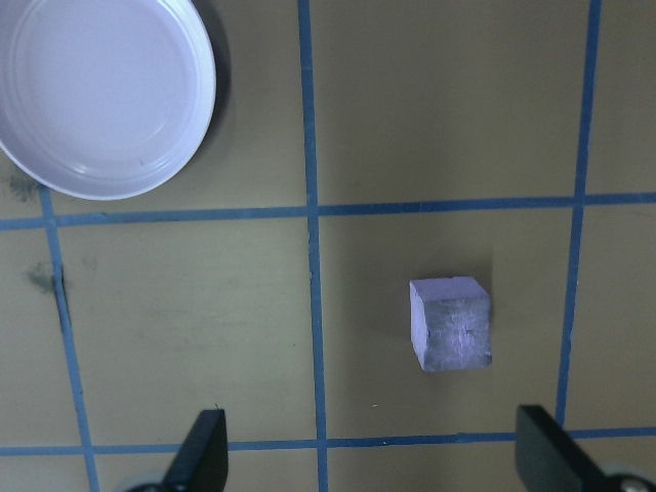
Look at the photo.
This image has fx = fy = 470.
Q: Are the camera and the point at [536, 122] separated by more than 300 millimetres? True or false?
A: True.
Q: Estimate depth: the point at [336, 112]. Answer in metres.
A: 0.411
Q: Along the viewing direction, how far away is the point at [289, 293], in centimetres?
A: 44.7
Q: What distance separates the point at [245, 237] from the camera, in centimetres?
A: 43.5
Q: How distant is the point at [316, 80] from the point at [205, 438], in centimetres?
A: 34.0
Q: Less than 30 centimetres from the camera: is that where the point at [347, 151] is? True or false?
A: False.
